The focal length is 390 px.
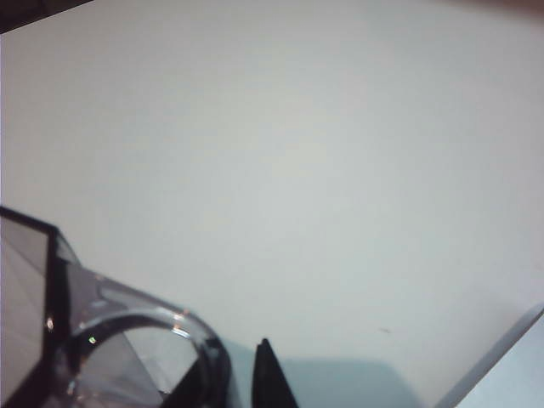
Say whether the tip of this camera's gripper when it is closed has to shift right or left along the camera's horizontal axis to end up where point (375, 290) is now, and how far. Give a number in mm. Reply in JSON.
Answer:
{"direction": "right", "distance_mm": 54}

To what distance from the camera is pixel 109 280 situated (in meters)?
0.200

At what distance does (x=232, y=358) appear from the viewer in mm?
164

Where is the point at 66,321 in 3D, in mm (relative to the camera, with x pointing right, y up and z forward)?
(-100, -57, 185)

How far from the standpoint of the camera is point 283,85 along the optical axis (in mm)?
309

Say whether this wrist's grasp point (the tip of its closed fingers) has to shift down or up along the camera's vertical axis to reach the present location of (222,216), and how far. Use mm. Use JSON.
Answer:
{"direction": "up", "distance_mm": 29}

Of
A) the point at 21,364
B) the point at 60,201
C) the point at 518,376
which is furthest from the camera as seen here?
the point at 60,201

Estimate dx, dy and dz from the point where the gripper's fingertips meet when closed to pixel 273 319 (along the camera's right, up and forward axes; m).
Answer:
(0.007, -0.015, 0.078)

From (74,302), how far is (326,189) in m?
0.144

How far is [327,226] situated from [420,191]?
5.6cm

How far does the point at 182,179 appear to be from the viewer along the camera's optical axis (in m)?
0.248

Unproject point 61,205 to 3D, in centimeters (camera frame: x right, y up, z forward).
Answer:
(-13.7, -0.2, 24.7)

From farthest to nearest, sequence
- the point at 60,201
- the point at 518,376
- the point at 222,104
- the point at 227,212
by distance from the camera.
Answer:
the point at 222,104, the point at 60,201, the point at 227,212, the point at 518,376

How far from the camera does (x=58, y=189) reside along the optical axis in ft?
0.848

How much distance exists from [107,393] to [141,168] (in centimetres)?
14.7

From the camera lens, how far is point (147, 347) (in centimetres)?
17.2

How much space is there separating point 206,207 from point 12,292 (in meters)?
0.109

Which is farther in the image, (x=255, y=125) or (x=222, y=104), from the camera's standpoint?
(x=222, y=104)

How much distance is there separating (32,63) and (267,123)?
299mm

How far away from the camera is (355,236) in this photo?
7.80 inches

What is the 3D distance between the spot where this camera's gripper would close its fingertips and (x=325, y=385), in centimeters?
7.1

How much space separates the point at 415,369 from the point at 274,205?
0.109 metres

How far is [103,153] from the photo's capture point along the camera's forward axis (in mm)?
279

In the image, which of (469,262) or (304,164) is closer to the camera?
(469,262)

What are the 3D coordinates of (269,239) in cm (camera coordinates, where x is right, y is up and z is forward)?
(-0.4, -1.9, 20.5)

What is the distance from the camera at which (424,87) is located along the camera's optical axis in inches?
11.01

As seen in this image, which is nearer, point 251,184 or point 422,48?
point 251,184
